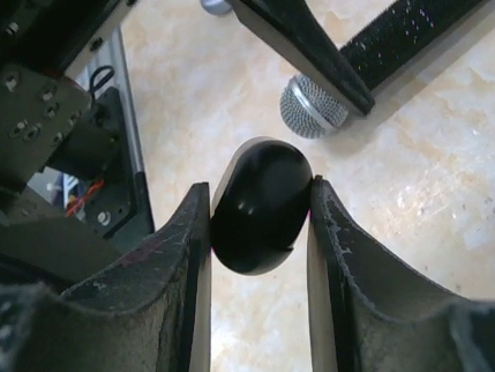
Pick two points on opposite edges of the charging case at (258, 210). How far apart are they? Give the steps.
Physical size ≈ 3.8 cm
Edges: (233, 270), (287, 143)
Size in pixels = √((287 − 233)² + (270 − 143)²) = 138 px
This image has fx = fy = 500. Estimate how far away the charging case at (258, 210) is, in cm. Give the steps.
Distance = focal length × physical size / size in pixels = 500 × 3.8 / 138 = 13.8 cm
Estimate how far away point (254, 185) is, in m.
0.131
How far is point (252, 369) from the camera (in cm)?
34.7
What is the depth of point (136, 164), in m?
0.533
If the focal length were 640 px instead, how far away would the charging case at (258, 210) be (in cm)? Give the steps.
Distance = focal length × physical size / size in pixels = 640 × 3.8 / 138 = 17.6 cm
